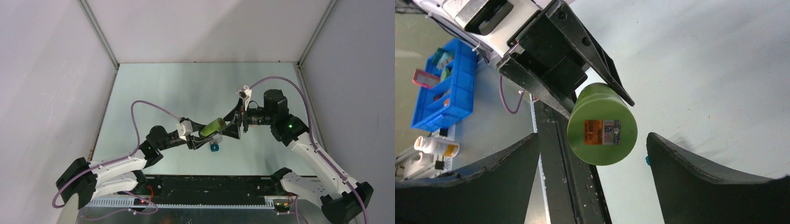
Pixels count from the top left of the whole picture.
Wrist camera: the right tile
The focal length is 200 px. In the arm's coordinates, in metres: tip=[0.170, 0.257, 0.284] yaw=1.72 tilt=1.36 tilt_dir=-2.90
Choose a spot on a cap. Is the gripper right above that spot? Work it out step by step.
Cap: pixel (602, 130)
Spot straight below the gripper: (653, 180)
Offset right in the picture ~ 0.012 m (measured parallel to the ground, though from here the point appears left of the landing spot)
Offset up in the picture ~ -0.001 m
Picture right, in the arm's axes = (cos(yaw), sin(yaw)) = (cos(1.72), sin(1.72)) = (-0.149, 0.989)
Picture up, in the arm's axes = (-sin(yaw), cos(yaw)) = (-0.989, -0.149)
Move = offset right * picture right + offset up * picture up = 0.012 * (-0.149, 0.989) + (-0.001) * (-0.989, -0.149) = (-0.001, 0.012) m
Target = tip + move = (0.170, 0.257) + (-0.001, 0.012) = (0.169, 0.269) m
Length of the move = sqrt((-0.001)**2 + 0.012**2) = 0.012 m
Lined up (within 0.02 m)? 0.012 < 0.02, so yes
